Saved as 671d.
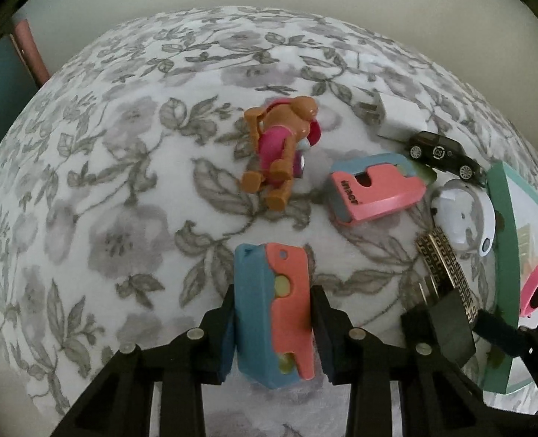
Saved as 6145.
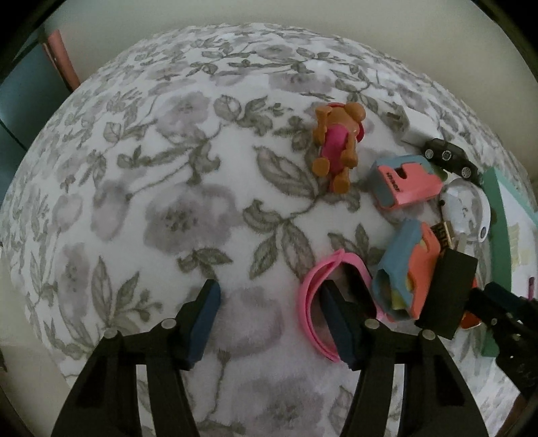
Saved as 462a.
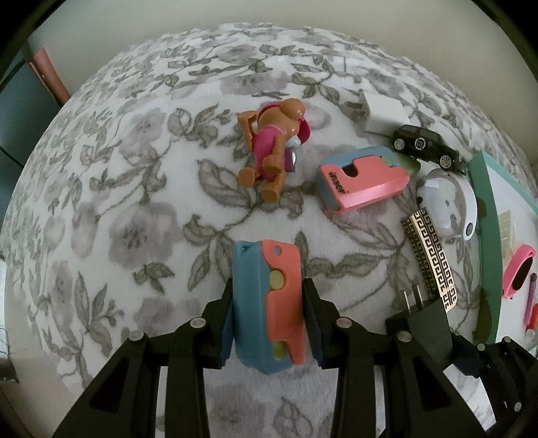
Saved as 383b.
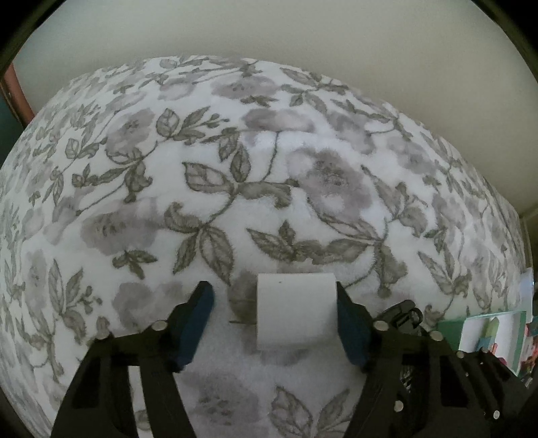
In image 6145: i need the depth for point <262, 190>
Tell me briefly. 14.5 cm.
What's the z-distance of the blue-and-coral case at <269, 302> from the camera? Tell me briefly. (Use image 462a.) 9.6 cm, roughly.
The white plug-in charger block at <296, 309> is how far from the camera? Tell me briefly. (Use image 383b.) Estimated at 9.9 cm.
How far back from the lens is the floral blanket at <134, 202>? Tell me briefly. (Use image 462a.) About 14.9 cm from the camera.
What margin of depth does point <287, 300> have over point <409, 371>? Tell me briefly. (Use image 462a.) By about 5.4 cm.
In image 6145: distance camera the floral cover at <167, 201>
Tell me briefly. Estimated at 14.2 cm.
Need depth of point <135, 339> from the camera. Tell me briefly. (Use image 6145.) Maybe 6.1 cm.
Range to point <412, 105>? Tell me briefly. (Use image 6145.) I'd say 19.2 cm.
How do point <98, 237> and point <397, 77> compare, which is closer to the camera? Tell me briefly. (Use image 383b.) Closer: point <98, 237>
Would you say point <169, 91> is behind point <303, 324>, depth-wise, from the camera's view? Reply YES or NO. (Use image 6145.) YES.
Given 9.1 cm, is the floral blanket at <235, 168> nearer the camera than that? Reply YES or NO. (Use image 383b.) NO.
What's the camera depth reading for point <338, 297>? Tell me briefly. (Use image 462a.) Estimated at 12.4 cm.
